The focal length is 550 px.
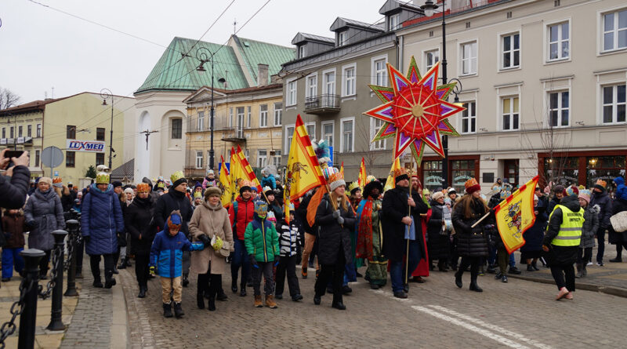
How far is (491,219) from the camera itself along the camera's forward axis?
11.0 meters

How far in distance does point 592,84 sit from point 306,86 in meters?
21.0

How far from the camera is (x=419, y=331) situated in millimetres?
6906

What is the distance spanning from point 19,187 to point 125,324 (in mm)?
3512

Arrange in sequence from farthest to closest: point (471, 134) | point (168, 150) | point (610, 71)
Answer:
point (168, 150) > point (471, 134) > point (610, 71)

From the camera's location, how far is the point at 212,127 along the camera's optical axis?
36.8m

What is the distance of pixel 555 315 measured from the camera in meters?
7.86

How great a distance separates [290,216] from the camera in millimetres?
9672

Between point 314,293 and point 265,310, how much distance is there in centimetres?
142

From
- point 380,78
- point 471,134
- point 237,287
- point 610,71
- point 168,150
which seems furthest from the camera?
point 168,150

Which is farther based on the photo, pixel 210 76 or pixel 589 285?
pixel 210 76

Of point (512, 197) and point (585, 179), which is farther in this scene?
point (585, 179)

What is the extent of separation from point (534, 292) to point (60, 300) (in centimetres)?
766

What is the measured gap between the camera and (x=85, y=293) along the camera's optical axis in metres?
9.09

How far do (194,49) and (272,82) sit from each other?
12613 millimetres

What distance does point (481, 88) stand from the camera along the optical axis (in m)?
28.2

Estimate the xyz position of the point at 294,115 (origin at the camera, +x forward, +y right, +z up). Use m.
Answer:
(41.66, -1.45, 4.45)

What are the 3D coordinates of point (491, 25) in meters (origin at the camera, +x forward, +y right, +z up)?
(27.73, 8.95, 7.51)

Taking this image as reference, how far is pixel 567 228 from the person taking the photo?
8961 millimetres

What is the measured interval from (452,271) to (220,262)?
20.7ft

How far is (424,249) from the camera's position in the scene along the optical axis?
1009cm

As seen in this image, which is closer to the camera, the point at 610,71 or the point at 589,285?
the point at 589,285

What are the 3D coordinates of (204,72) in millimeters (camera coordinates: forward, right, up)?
(58625, -11574, 10864)
